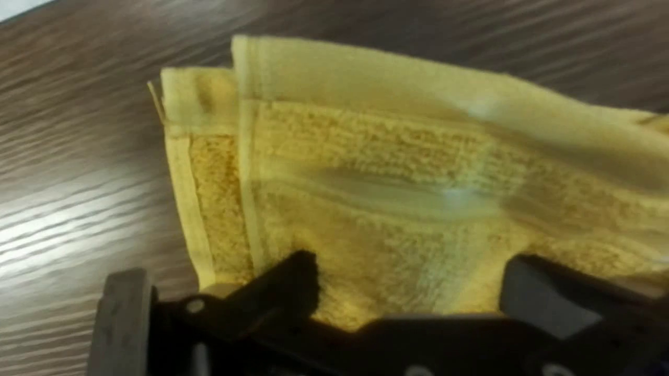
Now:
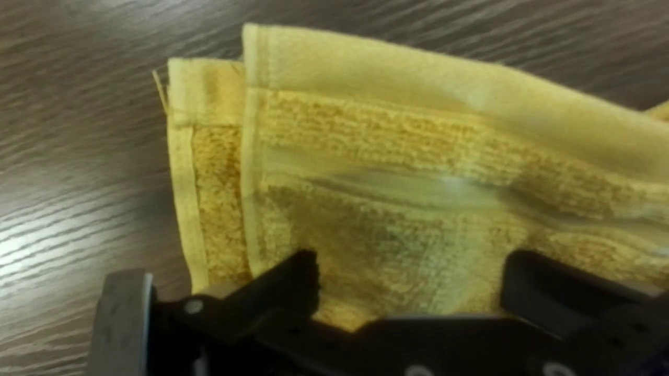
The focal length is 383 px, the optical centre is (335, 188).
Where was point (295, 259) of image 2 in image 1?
on the gripper
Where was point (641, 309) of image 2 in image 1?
on the gripper
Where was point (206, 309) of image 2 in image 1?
on the gripper
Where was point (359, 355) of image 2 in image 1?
on the gripper
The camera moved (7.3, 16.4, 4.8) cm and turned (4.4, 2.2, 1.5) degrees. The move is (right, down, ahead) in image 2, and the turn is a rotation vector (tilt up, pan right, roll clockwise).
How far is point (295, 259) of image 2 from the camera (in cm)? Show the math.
Same point in image 1: it moves with the camera, so can't triangulate
Depth by eye ≈ 12.9 cm
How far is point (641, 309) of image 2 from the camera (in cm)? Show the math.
Same point in image 1: it moves with the camera, so can't triangulate
Depth by eye ≈ 8.6 cm
